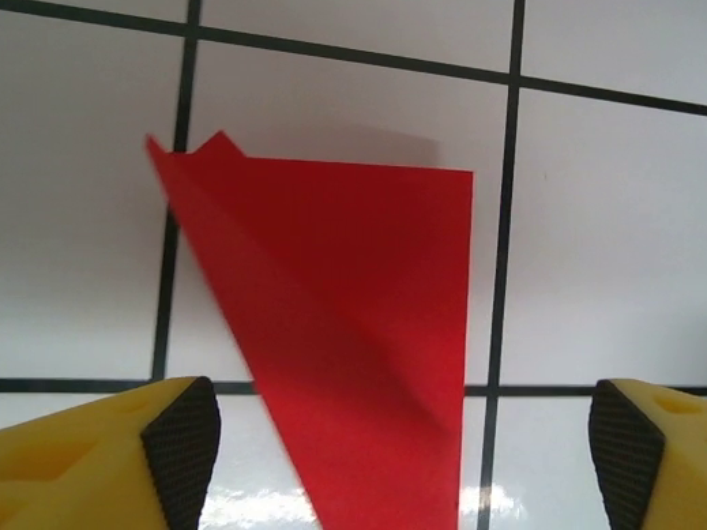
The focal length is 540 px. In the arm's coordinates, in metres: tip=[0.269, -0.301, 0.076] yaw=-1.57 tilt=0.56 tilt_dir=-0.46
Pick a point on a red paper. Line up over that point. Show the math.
Red paper: at (334, 263)
Where the gripper would land: (341, 332)
Error right in the image ≈ -0.002 m
Error up in the image ≈ 0.020 m
Image right, in the arm's axes = (cos(yaw), sin(yaw)) = (cos(-1.57), sin(-1.57)) = (0.001, -1.000)
Image up, in the arm's axes = (-sin(yaw), cos(yaw)) = (1.000, 0.001)
Move = error right × image right + error up × image up = -0.002 × (0.001, -1.000) + 0.020 × (1.000, 0.001) = (0.020, 0.002) m
New position = tip + move = (0.269, -0.301) + (0.020, 0.002) = (0.289, -0.299) m
Distance to move = √(0.020² + 0.002²) = 0.02010 m
Already lined up (within 0.02 m)? 0.02010 ≥ 0.02, so no
